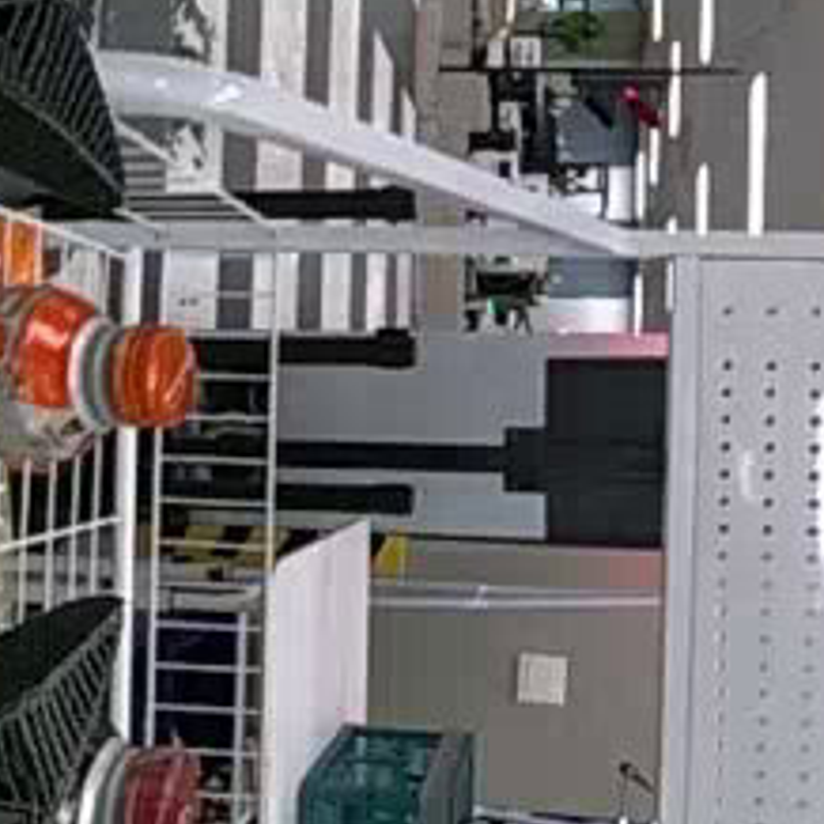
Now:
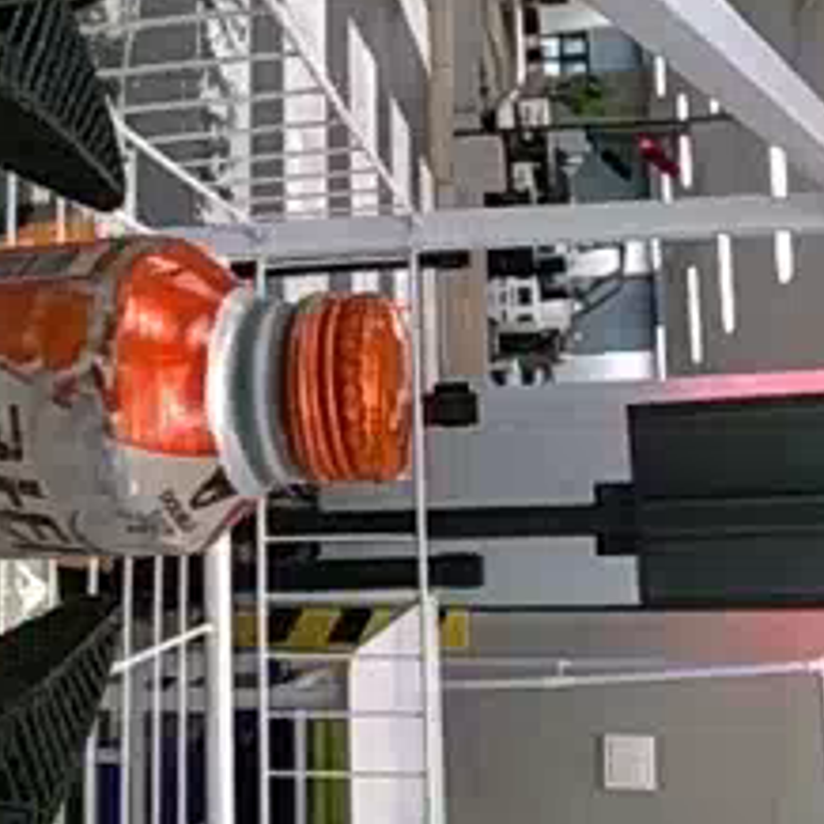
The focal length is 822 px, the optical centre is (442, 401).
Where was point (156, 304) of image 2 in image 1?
[46, 327]
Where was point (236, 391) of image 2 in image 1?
[84, 376]
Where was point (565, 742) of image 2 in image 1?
[483, 658]
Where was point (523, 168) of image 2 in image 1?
[510, 107]
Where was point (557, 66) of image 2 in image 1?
[555, 0]
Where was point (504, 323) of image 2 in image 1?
[482, 263]
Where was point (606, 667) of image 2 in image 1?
[527, 593]
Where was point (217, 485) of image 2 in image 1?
[74, 424]
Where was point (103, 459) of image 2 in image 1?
[14, 408]
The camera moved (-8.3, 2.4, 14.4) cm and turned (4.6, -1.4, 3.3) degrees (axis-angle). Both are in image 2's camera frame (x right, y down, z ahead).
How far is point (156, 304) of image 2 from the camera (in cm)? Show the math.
Same point in image 1: (46, 327)
Lens distortion: small
With the camera's turn undone = (46, 327) rotated by (-4.6, 1.4, -3.3) degrees = (70, 416)
Parallax in y = 416 - 304 = 112 px
Pixels from centre = 416 - 401 = 15 px
Depth = (focal length * move down - pixels from centre * move ahead) / parallax = (822 * 2.4 - 15 * 14.4) / 112 = (1972.8 - 216) / 112 = 1756.8 / 112 = 15.7 cm
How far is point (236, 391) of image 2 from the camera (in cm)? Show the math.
Same point in image 1: (84, 376)
Lens distortion: small
With the camera's turn undone = (84, 376) rotated by (-4.6, 1.4, -3.3) degrees = (108, 462)
Parallax in x = 108 - 236 = -128 px
Pixels from centre = 108 - 442 = -334 px
Depth = (focal length * move right - pixels from centre * move ahead) / parallax = (822 * (-8.3) - (-334) * 14.4) / (-128) = (-6822.6 - (-4809.6)) / (-128) = -2013 / (-128) = 15.7 cm
